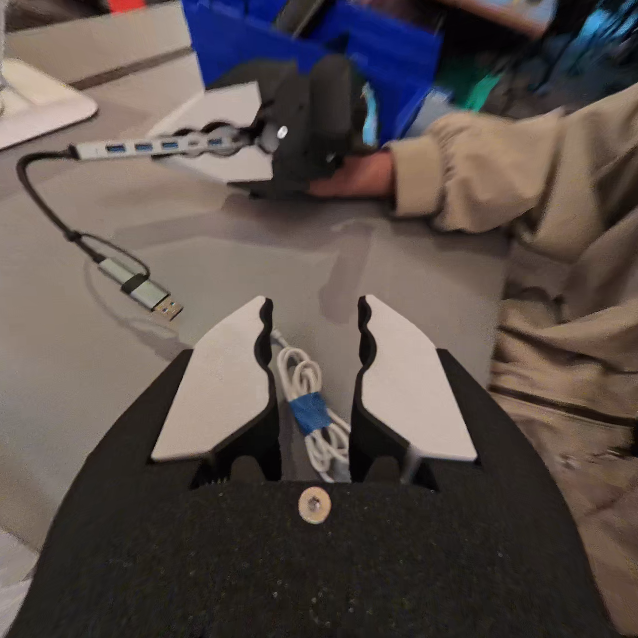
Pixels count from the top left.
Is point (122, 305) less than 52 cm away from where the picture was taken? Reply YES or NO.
YES

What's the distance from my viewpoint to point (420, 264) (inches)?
11.6 in

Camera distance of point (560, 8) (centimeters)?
254.6 cm

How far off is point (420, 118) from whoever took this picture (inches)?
18.8 in

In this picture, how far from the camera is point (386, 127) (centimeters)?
31.0 cm

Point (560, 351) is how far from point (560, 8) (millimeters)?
4291 mm

